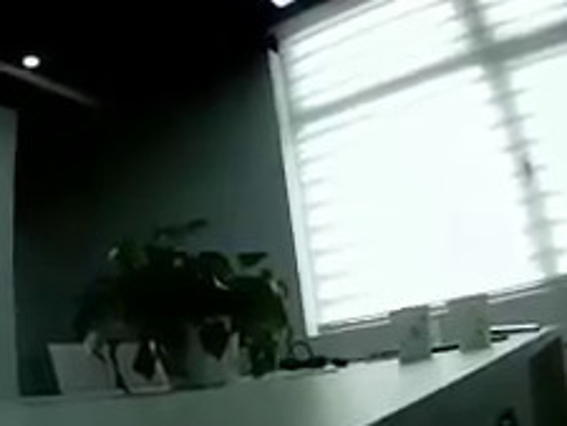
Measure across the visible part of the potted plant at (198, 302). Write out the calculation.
True size ≈ 40.8 cm
Endpoints: (80, 320), (287, 290)
Size in the image = sqrt((287 - 80)^2 + (320 - 290)^2) = 209 px
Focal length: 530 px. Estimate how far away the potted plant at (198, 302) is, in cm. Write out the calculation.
Depth = focal length * true size / size in the image = 530 * 40.8 / 209 = 103.5 cm
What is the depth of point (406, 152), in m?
2.456
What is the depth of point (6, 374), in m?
2.803
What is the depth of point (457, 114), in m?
2.331
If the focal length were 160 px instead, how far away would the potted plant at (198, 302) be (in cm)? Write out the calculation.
Depth = focal length * true size / size in the image = 160 * 40.8 / 209 = 31.2 cm
